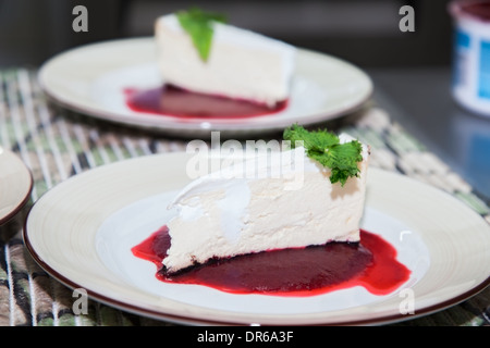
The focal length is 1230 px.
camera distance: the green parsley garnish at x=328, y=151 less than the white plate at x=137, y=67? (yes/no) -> Yes.
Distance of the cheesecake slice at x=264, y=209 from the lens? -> It's roughly 59.5 cm from the lens.
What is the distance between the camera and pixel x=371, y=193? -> Approximately 64.7 cm.
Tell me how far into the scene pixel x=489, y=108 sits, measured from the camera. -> The camera is 83.3 cm from pixel x=489, y=108.
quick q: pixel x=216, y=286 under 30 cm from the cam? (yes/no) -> No.
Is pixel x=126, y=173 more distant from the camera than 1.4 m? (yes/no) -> No.
